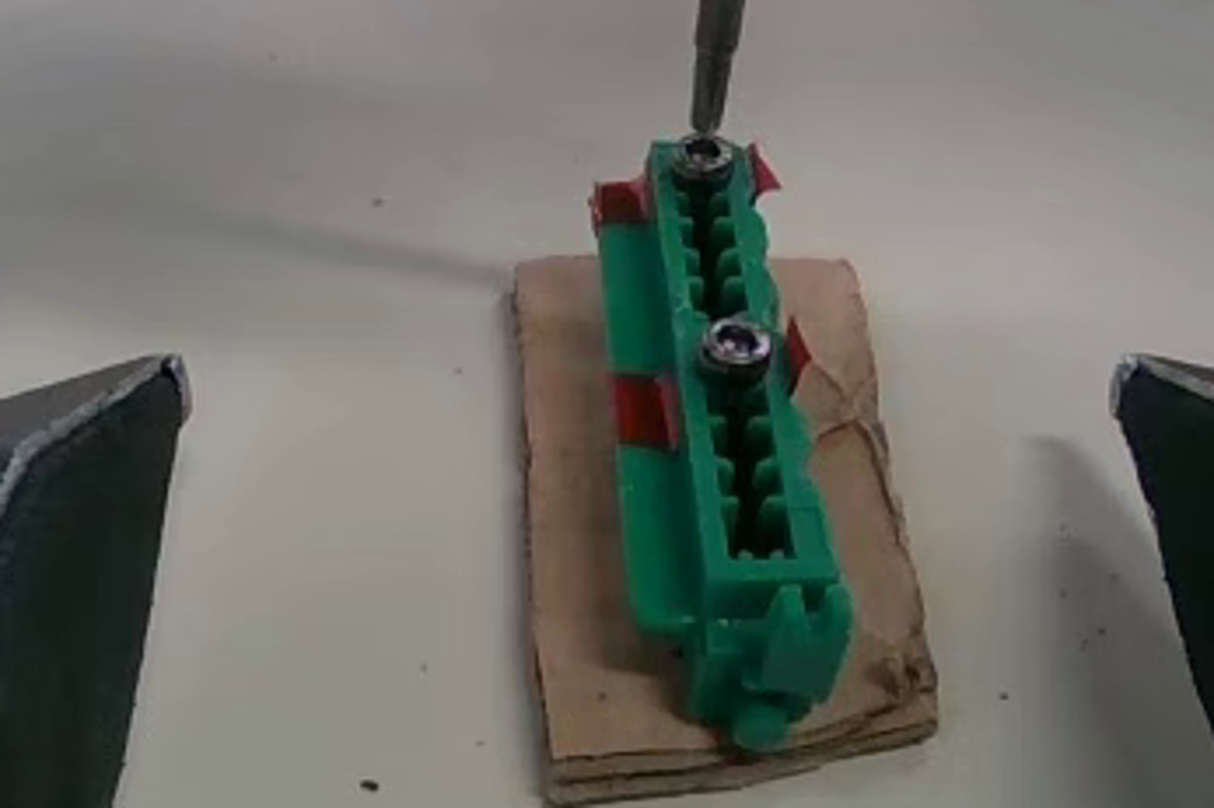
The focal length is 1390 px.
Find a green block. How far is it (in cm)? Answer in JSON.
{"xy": [729, 540], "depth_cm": 9.2}
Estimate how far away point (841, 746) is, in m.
0.09
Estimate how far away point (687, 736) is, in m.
0.09
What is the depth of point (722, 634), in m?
0.09
